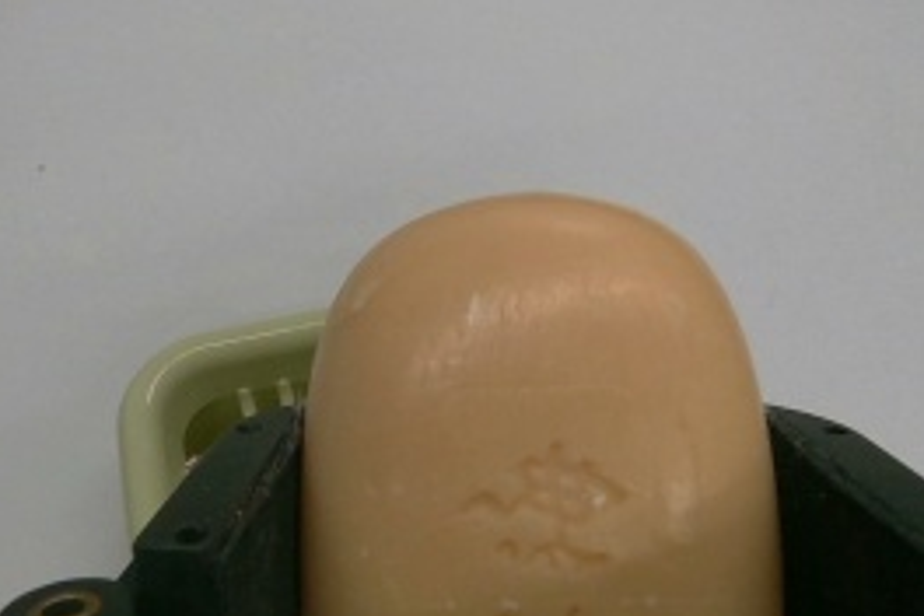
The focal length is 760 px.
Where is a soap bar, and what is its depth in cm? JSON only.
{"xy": [540, 540], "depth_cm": 7.5}
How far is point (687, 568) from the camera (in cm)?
7.6
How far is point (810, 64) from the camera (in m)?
0.263
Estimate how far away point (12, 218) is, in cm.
20.7
